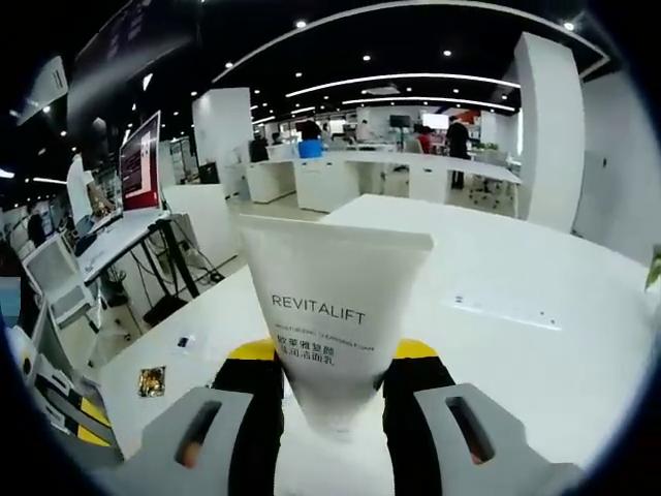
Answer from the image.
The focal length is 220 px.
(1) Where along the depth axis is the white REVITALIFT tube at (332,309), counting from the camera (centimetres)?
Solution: Around 6.4 centimetres
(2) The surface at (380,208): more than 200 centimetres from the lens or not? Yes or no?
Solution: No
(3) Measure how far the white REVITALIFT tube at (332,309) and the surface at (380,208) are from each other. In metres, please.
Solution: Around 0.792 metres
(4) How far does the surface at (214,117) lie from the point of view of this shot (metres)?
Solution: Around 3.463 metres
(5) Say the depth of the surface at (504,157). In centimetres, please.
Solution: Around 243.4 centimetres
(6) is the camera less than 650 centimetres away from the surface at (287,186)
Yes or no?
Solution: Yes
